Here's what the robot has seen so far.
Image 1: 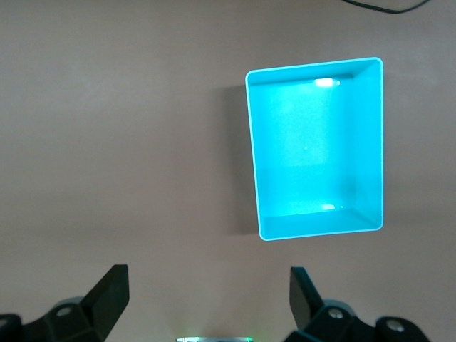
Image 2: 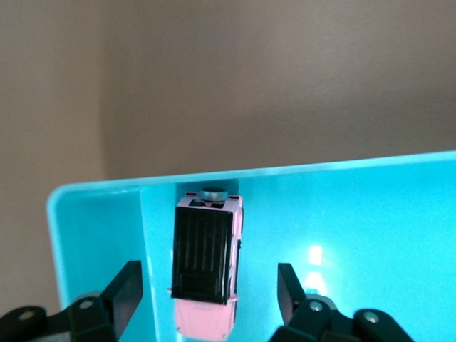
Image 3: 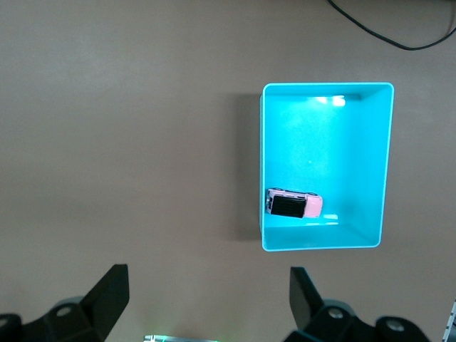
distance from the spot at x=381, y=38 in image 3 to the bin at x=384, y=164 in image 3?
about 28.2 cm

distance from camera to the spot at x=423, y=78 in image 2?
about 22.0 cm

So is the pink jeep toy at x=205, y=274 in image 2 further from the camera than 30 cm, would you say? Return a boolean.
false

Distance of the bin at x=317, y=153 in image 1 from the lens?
about 59.5 cm

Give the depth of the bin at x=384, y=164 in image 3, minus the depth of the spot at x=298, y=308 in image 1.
36.2 cm

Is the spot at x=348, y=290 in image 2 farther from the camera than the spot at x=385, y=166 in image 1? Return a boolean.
false

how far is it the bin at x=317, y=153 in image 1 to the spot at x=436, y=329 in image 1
about 53.3 cm

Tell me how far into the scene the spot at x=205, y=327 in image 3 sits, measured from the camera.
about 67.6 cm

